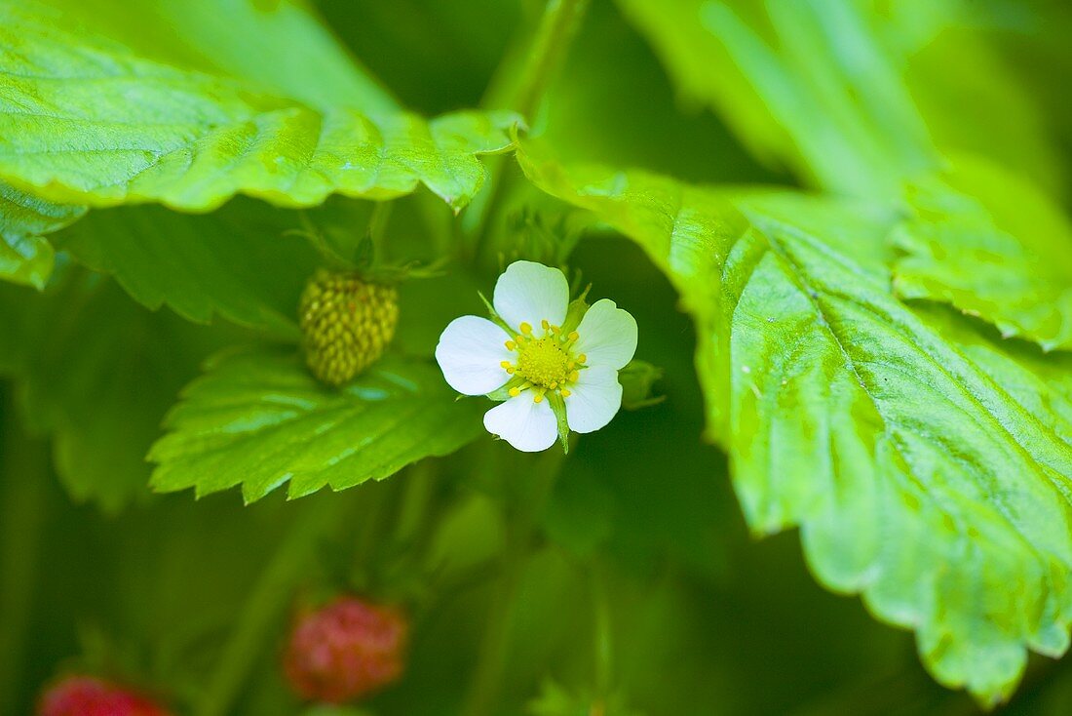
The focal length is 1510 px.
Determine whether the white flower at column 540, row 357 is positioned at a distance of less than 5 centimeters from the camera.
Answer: No
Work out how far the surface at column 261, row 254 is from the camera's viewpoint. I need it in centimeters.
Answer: 13.8
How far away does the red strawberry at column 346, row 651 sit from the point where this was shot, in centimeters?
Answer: 14.4
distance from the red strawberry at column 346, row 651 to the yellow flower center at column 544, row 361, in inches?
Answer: 1.5
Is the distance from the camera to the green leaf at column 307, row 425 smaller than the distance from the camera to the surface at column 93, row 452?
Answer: Yes
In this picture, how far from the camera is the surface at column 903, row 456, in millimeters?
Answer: 113
